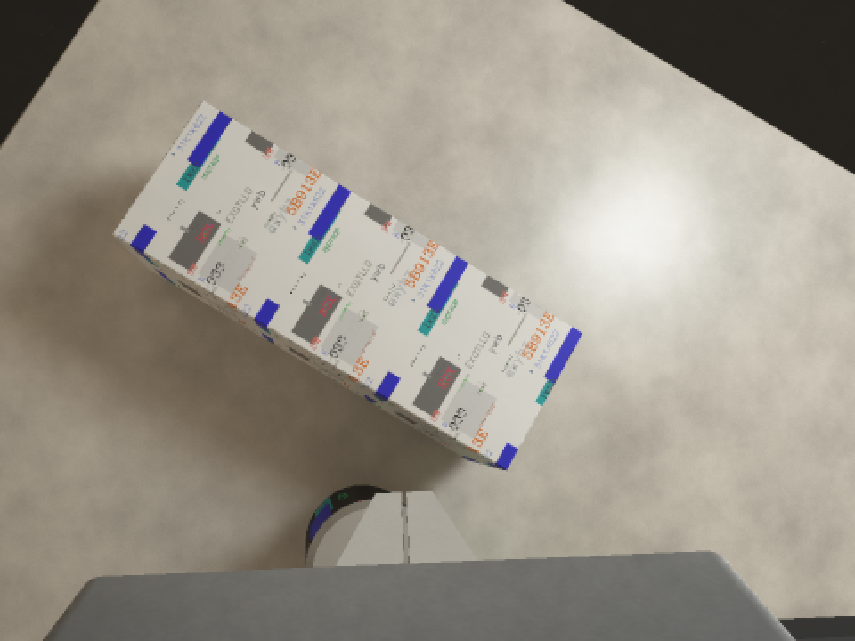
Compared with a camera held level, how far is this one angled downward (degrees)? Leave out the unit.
80
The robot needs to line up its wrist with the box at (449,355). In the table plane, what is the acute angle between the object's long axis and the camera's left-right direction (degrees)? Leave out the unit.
30
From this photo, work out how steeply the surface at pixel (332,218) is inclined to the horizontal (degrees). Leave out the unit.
0
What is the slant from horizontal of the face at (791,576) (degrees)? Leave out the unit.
0
